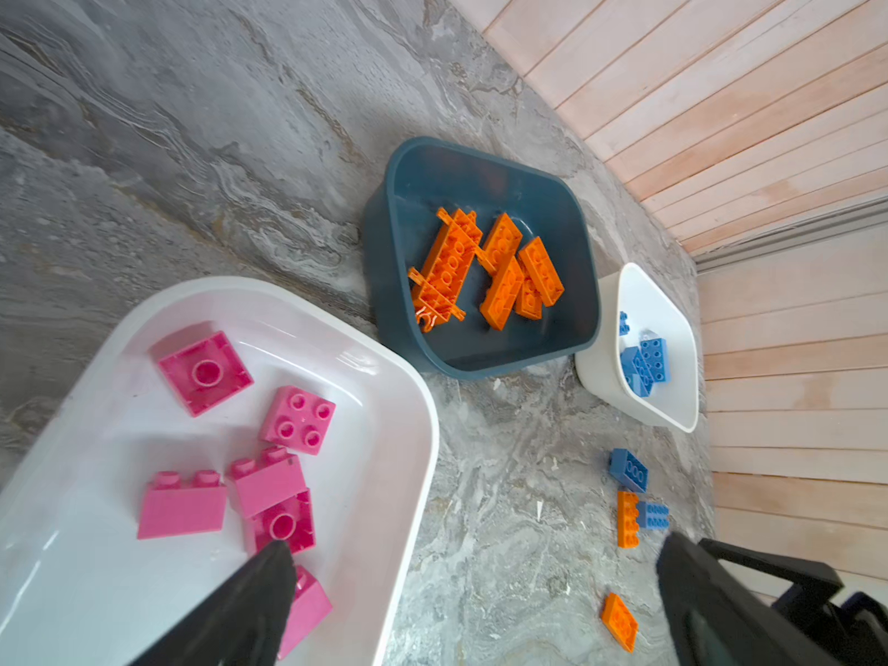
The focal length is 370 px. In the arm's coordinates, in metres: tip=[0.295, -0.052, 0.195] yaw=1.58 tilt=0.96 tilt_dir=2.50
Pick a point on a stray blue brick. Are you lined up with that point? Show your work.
Stray blue brick: pixel (629, 469)
Spot straight below the gripper: (291, 499)
Error right in the picture ≈ 0.411 m
Error up in the picture ≈ -0.006 m, after correcting for the viewing angle (in raw pixels, the point is above the landing spot)
Picture right, in the arm's axes = (cos(yaw), sin(yaw)) = (cos(1.58), sin(1.58)) = (-0.009, 1.000)
Picture up, in the arm's axes = (-sin(yaw), cos(yaw)) = (-1.000, -0.009)
Move = error right * picture right + error up * picture up = 0.411 * (-0.009, 1.000) + (-0.006) * (-1.000, -0.009) = (0.002, 0.411) m
Goal = tip + move = (0.295, -0.052) + (0.002, 0.411) = (0.297, 0.359) m
Distance to move = sqrt(0.002^2 + 0.411^2) = 0.411 m
Lined up (within 0.02 m)? 0.411 >= 0.02, so no
